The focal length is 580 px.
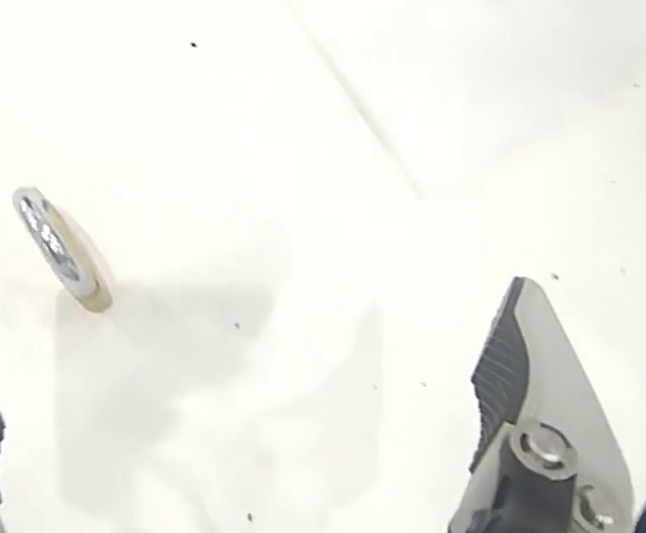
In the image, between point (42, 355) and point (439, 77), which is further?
point (439, 77)

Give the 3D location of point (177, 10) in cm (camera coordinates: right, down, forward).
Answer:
(-5.8, -10.4, 22.4)

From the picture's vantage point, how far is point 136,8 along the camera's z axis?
0.219 m

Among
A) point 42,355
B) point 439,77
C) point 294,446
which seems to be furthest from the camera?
point 439,77

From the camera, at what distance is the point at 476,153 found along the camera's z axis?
255 mm

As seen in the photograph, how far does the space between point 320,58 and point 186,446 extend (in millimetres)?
166

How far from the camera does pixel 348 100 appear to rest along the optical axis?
243 mm

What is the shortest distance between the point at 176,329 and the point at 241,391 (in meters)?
0.035

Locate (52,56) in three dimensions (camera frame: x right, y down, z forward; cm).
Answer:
(-10.5, -8.2, 20.8)

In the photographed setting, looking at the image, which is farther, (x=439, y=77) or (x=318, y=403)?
(x=439, y=77)

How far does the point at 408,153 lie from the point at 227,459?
0.144 metres

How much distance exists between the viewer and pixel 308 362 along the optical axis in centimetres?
23.0

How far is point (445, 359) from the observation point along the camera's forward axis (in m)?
0.247

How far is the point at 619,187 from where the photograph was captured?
0.277m

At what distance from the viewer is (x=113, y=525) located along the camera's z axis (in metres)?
0.204

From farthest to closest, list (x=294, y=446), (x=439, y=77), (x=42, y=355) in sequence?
(x=439, y=77), (x=294, y=446), (x=42, y=355)

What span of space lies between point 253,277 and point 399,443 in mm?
90

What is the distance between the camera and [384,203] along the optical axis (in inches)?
9.58

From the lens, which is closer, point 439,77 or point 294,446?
point 294,446

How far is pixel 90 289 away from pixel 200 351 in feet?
0.161

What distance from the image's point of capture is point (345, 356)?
23.4 centimetres

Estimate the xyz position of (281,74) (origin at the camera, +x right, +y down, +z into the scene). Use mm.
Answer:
(-17, -79, 234)

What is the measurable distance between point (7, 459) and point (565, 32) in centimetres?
29.6
